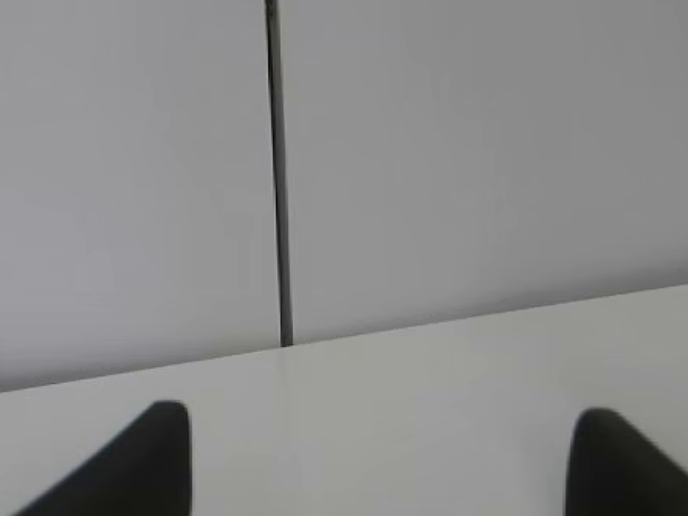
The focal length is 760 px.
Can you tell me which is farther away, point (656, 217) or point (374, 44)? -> point (656, 217)
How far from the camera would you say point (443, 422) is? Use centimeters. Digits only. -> 47.3
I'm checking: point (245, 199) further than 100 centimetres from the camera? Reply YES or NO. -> NO
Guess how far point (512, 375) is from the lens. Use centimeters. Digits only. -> 51.6
